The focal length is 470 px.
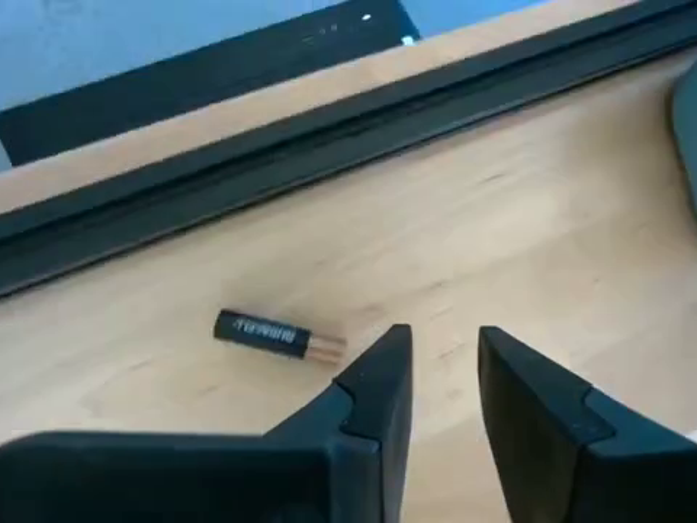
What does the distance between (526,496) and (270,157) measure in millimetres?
118

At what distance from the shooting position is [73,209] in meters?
0.14

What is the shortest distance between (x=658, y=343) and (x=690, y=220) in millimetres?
52

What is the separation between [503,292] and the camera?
0.17m

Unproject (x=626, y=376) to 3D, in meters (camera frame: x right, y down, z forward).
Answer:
(0.108, 0.045, 0.173)

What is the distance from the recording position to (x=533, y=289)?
17.1cm

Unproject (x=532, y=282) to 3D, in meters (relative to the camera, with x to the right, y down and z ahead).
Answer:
(0.069, 0.008, 0.171)

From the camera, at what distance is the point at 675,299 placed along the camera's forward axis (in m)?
0.18

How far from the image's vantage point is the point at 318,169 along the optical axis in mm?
150

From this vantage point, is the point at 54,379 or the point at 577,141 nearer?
the point at 54,379

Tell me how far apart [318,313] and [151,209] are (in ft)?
0.20

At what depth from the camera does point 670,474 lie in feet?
0.12

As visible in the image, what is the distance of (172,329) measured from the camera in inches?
6.17

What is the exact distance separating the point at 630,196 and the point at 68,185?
197 mm

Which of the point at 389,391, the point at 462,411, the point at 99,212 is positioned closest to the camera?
the point at 389,391

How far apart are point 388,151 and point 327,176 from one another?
2.3 centimetres

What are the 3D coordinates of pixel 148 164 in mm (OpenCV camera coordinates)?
(-59, -29, 145)

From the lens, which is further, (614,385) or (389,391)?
(614,385)

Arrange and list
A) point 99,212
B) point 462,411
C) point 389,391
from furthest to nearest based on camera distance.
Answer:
point 462,411 → point 99,212 → point 389,391

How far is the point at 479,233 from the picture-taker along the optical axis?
0.558ft

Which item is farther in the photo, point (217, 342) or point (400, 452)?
point (217, 342)

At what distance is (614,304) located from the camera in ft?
0.57

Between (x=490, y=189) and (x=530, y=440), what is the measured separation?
0.12 meters
